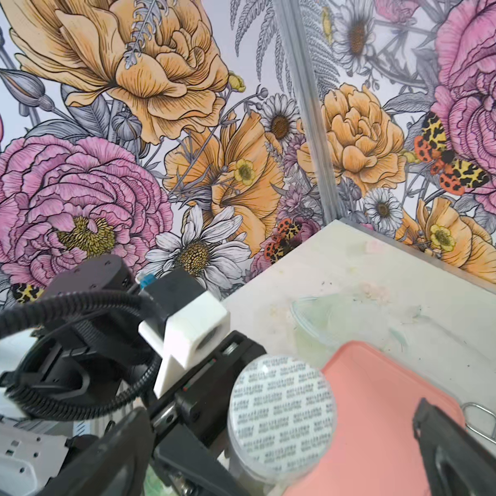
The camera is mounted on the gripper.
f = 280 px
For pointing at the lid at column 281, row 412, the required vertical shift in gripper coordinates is down.
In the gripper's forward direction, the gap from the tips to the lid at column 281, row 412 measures 24 mm.
